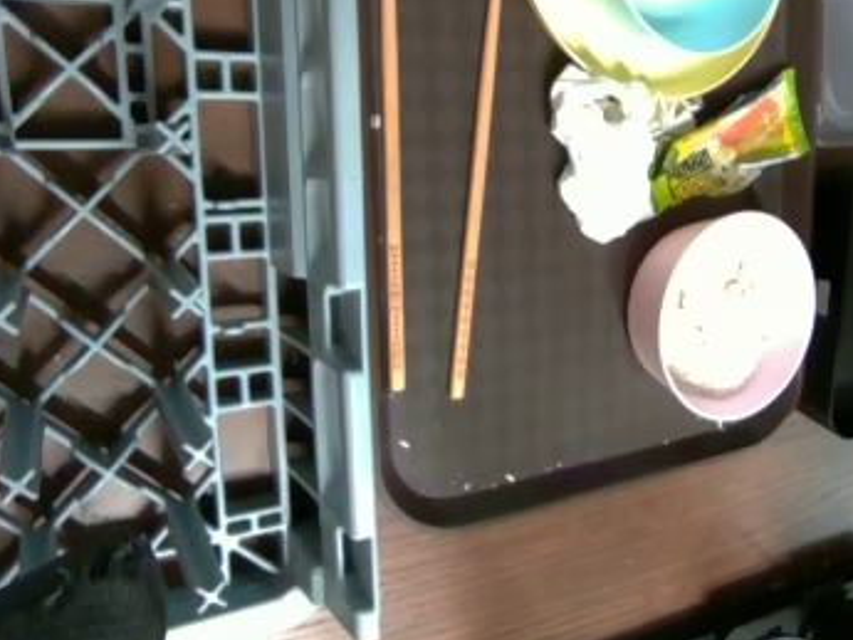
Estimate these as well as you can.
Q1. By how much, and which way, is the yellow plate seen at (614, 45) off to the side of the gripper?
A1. 0.044 metres right

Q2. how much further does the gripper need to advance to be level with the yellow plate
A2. 0.360 metres

